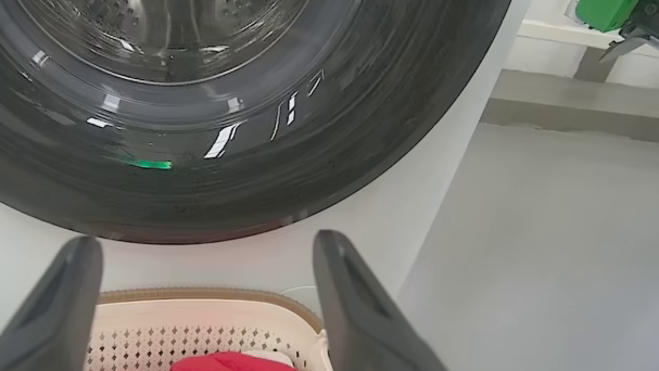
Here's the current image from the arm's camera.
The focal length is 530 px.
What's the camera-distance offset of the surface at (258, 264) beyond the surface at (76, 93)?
Looks like 5.2 in.
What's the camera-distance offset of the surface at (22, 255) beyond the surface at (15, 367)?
Looks like 16.3 in.
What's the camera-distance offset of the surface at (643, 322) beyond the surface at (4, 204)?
Looks like 19.9 in.
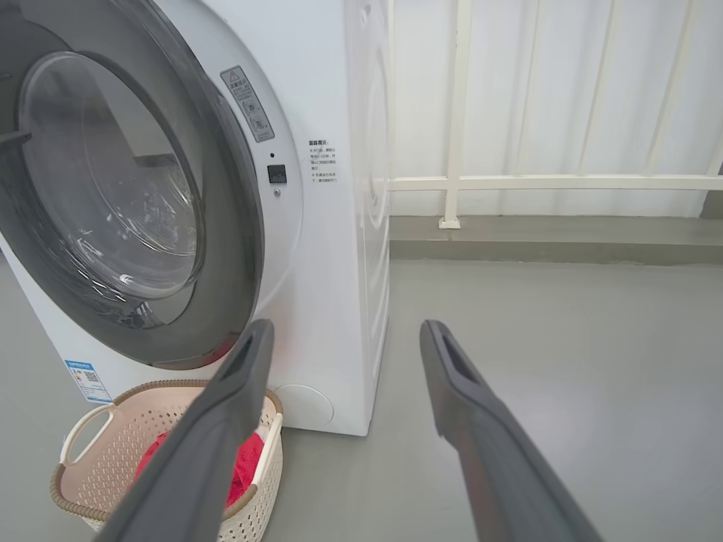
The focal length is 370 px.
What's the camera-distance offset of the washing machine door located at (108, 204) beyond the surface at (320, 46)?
Looks like 6.5 in.
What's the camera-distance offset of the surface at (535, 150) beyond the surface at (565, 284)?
Looks like 7.7 in.
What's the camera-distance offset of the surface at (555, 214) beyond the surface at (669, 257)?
Looks like 10.8 in.
